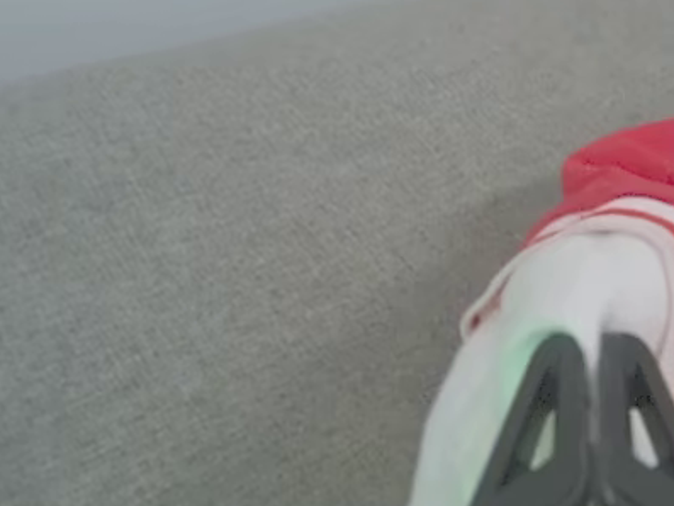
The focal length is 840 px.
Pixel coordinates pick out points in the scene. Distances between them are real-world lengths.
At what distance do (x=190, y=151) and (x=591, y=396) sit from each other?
232mm

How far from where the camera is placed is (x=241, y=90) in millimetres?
319

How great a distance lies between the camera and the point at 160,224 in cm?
28.2

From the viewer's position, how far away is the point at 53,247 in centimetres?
27.9

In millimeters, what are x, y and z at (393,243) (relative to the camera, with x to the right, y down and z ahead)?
(18, -3, 273)

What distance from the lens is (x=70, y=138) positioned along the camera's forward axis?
1.011 ft

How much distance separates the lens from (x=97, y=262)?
0.900ft

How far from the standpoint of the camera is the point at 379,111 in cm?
31.1

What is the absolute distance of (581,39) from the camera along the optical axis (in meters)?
0.337

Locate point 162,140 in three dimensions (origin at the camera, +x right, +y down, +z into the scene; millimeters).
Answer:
(-55, -38, 305)

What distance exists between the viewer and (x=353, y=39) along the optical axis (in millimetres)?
336

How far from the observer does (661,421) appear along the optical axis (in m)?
0.082

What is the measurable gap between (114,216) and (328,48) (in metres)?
0.103

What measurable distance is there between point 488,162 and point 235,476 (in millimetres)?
133

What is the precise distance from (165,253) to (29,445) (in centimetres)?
6.4

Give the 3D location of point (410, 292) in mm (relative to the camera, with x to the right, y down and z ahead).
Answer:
(22, 12, 261)
